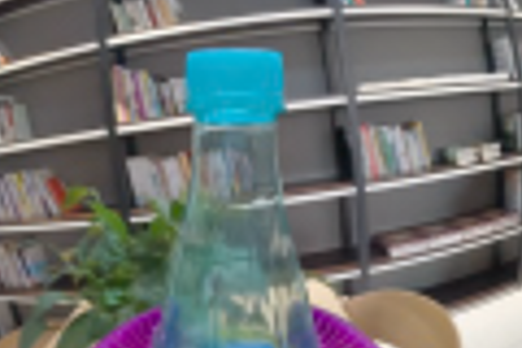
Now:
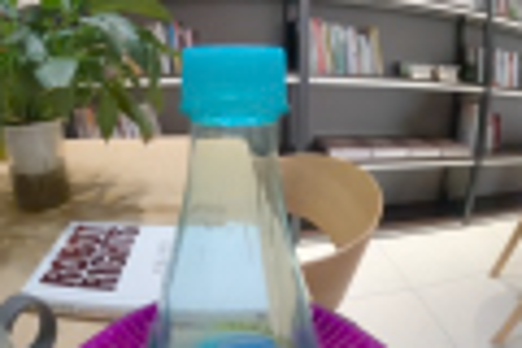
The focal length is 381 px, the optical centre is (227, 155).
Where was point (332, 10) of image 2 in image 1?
[377, 111]
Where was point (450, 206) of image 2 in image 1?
[504, 272]
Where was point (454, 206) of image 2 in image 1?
[508, 270]
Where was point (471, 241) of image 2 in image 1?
out of view
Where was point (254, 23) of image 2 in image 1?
[304, 135]
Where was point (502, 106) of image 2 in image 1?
out of view
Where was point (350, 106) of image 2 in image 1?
[403, 199]
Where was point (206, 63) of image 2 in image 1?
moved
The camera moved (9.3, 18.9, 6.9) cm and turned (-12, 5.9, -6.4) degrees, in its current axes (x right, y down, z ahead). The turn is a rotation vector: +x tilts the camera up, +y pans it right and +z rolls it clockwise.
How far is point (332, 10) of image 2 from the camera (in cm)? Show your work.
Same point in image 1: (377, 111)
Lens distortion: too large to triangulate
Depth ≈ 183.1 cm
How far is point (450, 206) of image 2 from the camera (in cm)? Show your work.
Same point in image 1: (504, 272)
Lens distortion: too large to triangulate
Depth ≈ 209.3 cm
